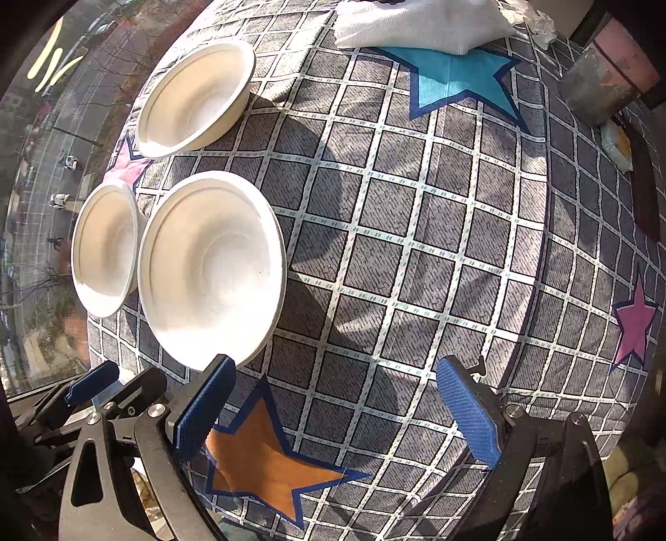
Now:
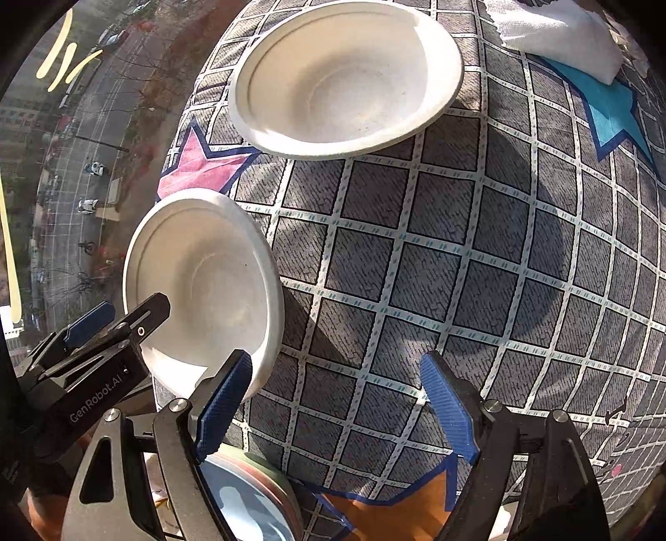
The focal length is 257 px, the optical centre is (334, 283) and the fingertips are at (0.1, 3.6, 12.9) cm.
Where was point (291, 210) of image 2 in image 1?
[166, 191]
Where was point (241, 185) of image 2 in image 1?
[145, 177]
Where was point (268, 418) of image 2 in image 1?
[148, 341]
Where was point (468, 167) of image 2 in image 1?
[262, 147]
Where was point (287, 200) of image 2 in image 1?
[165, 185]
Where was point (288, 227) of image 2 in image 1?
[163, 202]
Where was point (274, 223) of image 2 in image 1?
[157, 200]
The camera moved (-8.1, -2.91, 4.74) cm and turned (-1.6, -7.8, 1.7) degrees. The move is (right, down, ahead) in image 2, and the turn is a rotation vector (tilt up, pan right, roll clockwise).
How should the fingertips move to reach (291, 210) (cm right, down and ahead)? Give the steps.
Match in image 1: (166, 191)
Lens distortion: too large to triangulate
Depth by eye ≈ 15.7 cm
Right of the camera ≈ -2.7 cm
Down from the camera ≈ -4.6 cm
From the fingertips = (right, down, depth) − fingertips = (-2.7, -4.6, 15.7) − (0.1, 3.6, 12.9) = (-2.8, -8.2, 2.8) cm
Between the fingers? no
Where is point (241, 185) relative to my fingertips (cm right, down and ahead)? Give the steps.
Match in image 1: (145, 177)
Lens distortion: too large to triangulate
Depth by eye ≈ 16.5 cm
Right of the camera ≈ -6.7 cm
Down from the camera ≈ -7.0 cm
From the fingertips = (right, down, depth) − fingertips = (-6.7, -7.0, 16.5) − (0.1, 3.6, 12.9) = (-6.8, -10.6, 3.6) cm
Between the fingers? no
